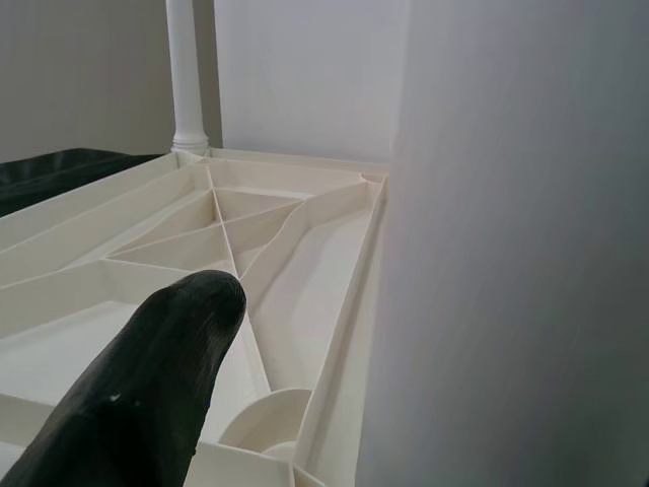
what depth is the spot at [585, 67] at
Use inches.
2.8 inches

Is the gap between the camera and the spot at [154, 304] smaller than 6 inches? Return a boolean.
True

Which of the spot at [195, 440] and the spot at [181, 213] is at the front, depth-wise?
The spot at [195, 440]

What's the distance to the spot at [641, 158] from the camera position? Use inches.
2.9 inches

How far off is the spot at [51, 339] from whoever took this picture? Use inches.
10.0 inches

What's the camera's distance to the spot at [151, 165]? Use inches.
19.5 inches

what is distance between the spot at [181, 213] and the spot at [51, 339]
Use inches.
6.5 inches

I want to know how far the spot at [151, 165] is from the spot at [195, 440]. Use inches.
18.8 inches

